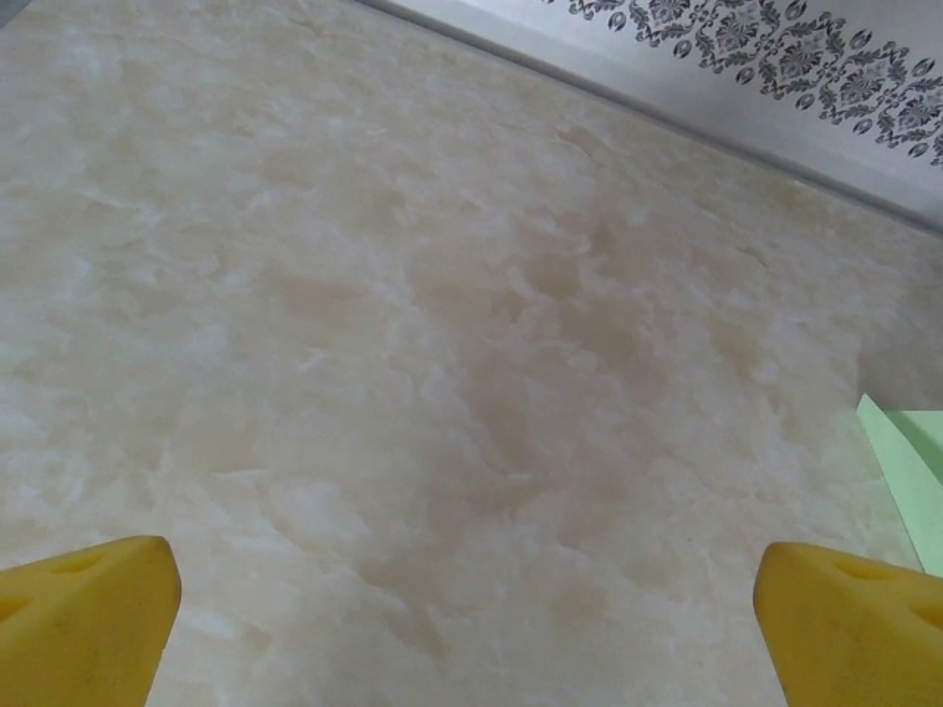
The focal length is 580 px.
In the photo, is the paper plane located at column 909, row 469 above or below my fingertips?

Above

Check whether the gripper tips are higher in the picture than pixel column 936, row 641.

Yes

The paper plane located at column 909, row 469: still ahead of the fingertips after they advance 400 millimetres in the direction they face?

No

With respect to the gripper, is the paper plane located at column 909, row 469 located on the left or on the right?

Right

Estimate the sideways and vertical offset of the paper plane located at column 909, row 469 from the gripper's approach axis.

Right by 265 millimetres, down by 137 millimetres

